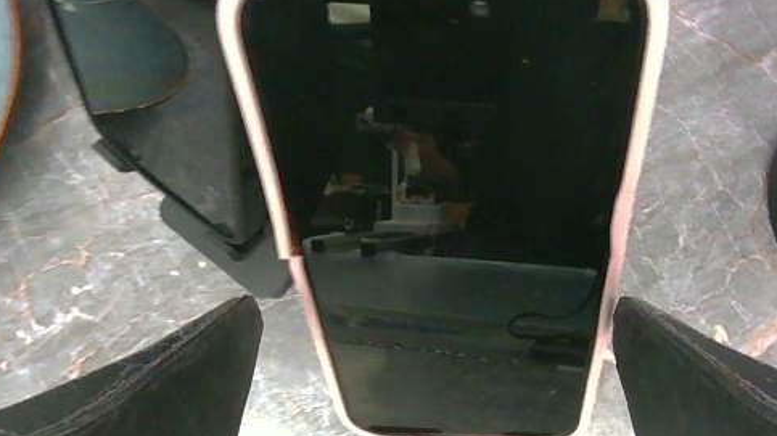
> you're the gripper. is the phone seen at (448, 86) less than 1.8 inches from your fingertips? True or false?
false
